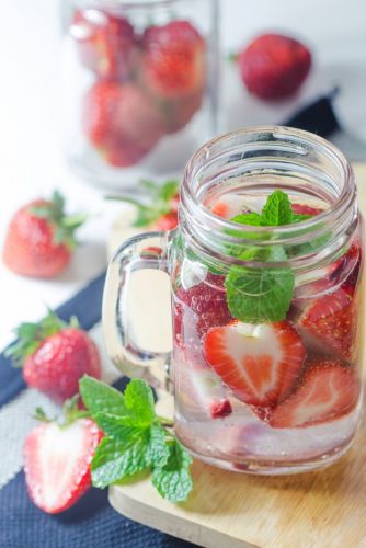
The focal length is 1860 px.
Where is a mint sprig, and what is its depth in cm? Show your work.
Location: (264, 280)
Edge pixels: (253, 322), (277, 190)
Apparent size = sqrt((277 - 253)^2 + (322 - 190)^2) = 134 px
Physical size: about 5.1 cm
Distance from the camera = focal length * physical size / apparent size = 1860 * 5.1 / 134 = 70.8 cm
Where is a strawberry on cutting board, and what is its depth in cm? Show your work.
Location: (59, 460)
Edge pixels: (45, 511), (75, 410)
Apparent size = sqrt((75 - 45)^2 + (511 - 410)^2) = 105 px
Physical size: about 4.6 cm
Distance from the camera = focal length * physical size / apparent size = 1860 * 4.6 / 105 = 81.5 cm
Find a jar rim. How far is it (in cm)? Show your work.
Location: (279, 135)
Edge pixels: (183, 185), (352, 177)
Apparent size = sqrt((352 - 183)^2 + (185 - 177)^2) = 169 px
Physical size: about 6.5 cm
Distance from the camera = focal length * physical size / apparent size = 1860 * 6.5 / 169 = 71.5 cm
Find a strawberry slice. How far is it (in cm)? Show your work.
Location: (256, 360)
Edge pixels: (204, 342), (299, 374)
Apparent size = sqrt((299 - 204)^2 + (374 - 342)^2) = 100 px
Physical size: about 3.8 cm
Distance from the camera = focal length * physical size / apparent size = 1860 * 3.8 / 100 = 70.7 cm
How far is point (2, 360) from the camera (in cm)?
87.5
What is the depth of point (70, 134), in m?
0.993
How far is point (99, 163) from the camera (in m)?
0.992
